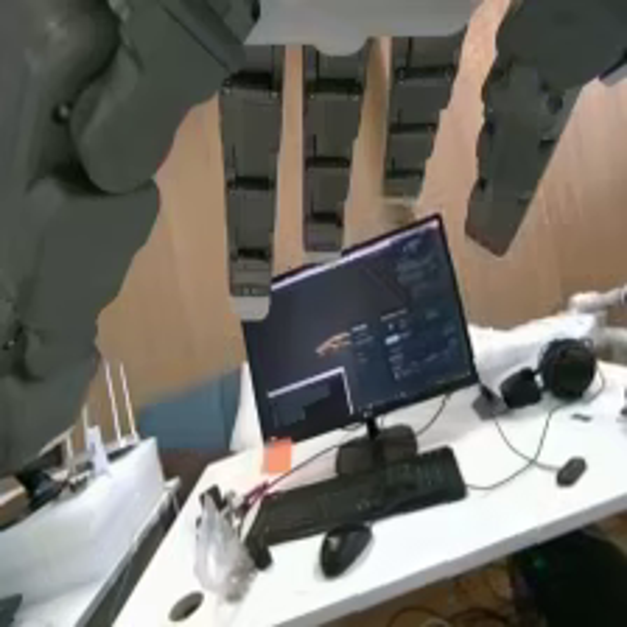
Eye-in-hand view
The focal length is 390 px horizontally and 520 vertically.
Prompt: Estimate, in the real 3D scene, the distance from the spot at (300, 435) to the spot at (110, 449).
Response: 23.6 inches.

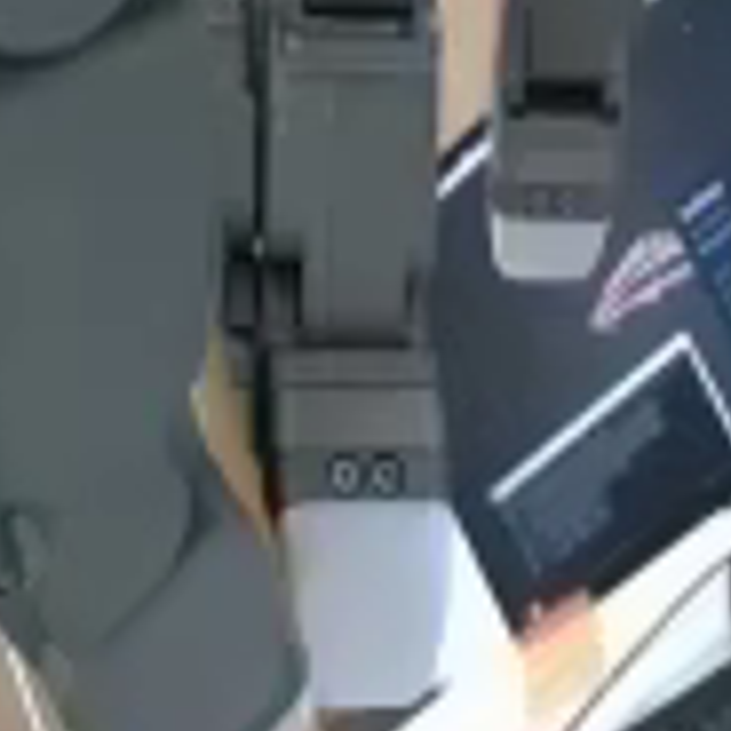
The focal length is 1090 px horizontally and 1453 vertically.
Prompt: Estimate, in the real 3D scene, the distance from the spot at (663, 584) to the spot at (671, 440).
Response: 8.4 inches.

